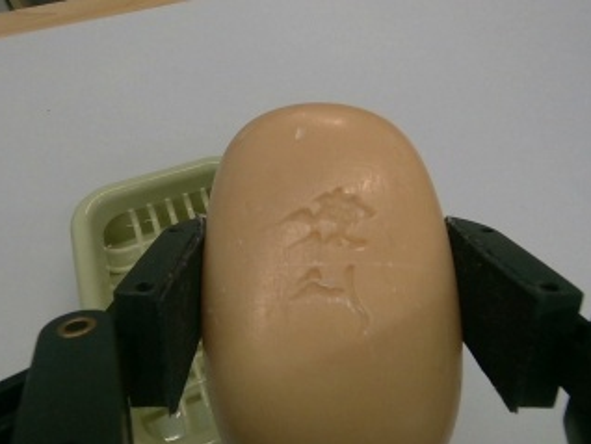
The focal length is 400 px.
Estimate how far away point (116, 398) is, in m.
0.052
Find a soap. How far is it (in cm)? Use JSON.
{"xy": [329, 311], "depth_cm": 7.3}
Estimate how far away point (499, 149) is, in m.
0.248
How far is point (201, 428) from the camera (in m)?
0.154
